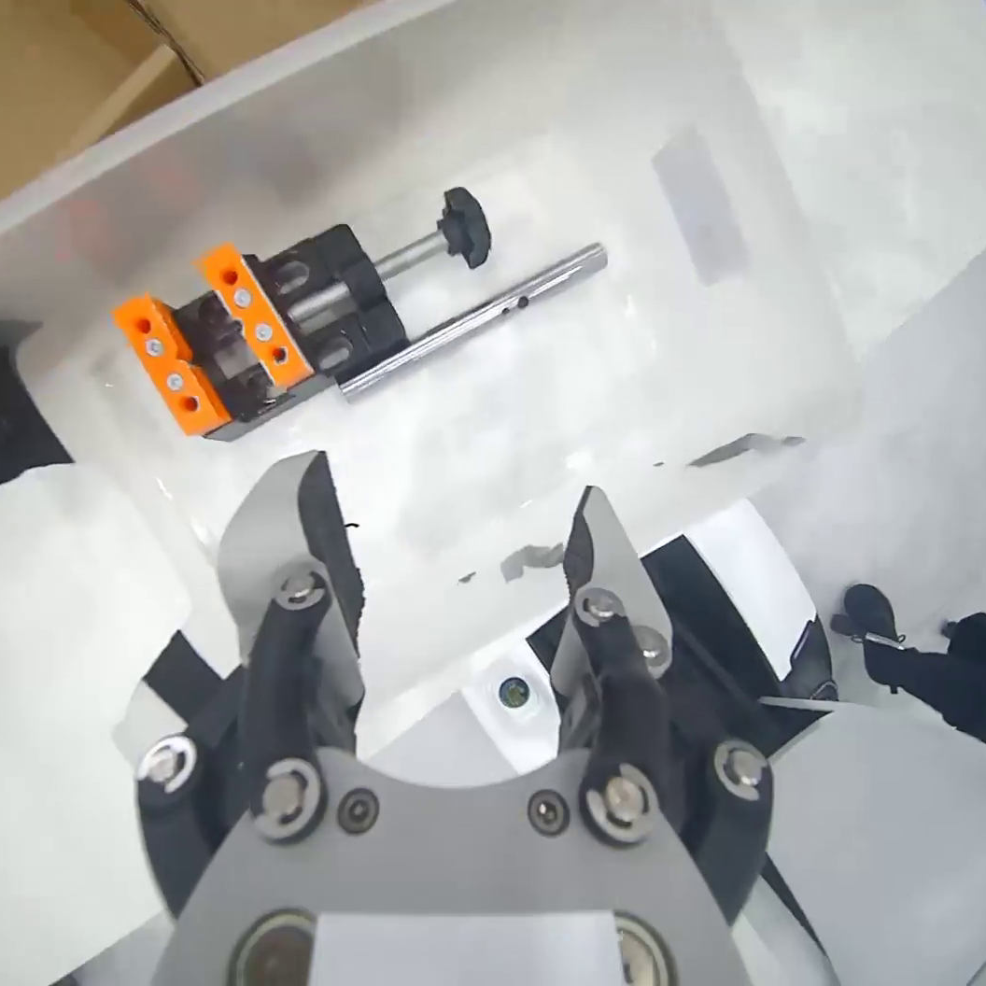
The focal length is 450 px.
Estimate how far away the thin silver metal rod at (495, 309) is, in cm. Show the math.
Actual span ~ 15.5 cm
Endpoints: (342, 391), (606, 251)
Apparent span = sqrt((606 - 342)**2 + (391 - 251)**2) = 299 px
Distance from the camera = focal length * actual span / apparent span = 450 * 15.5 / 299 = 23.3 cm
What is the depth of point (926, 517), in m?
1.143
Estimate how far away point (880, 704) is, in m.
1.105
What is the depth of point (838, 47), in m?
0.238
